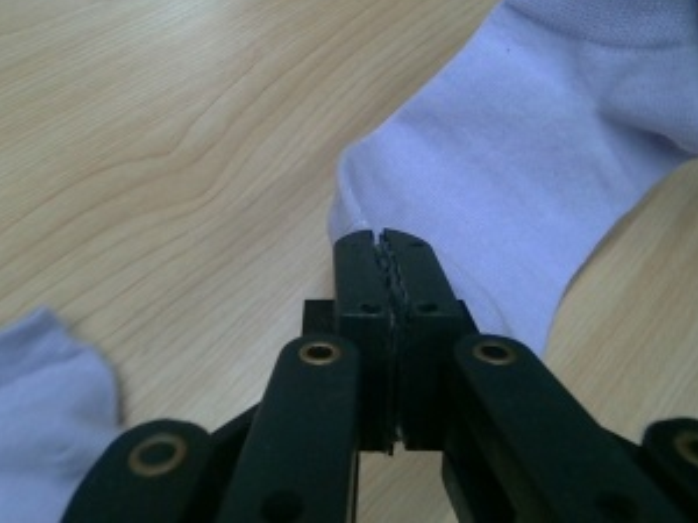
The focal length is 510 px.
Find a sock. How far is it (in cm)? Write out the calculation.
Pixel: (587, 94)
Edge pixels: (456, 56), (620, 217)
Apparent size = sqrt((620 - 456)^2 + (217 - 56)^2) = 230 px
Physical size: about 8.0 cm
Distance from the camera = focal length * physical size / apparent size = 510 * 8.0 / 230 = 17.7 cm
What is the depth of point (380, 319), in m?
0.08
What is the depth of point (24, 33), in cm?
22.9
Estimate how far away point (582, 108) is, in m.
0.16
